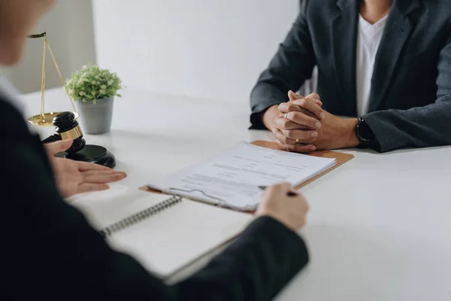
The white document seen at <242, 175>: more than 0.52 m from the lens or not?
yes
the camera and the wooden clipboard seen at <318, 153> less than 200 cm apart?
yes
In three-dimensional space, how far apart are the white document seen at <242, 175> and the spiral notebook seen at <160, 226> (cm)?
around 24.4 cm
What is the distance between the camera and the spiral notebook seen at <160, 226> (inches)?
around 42.6 in
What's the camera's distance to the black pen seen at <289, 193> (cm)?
around 107.4 cm
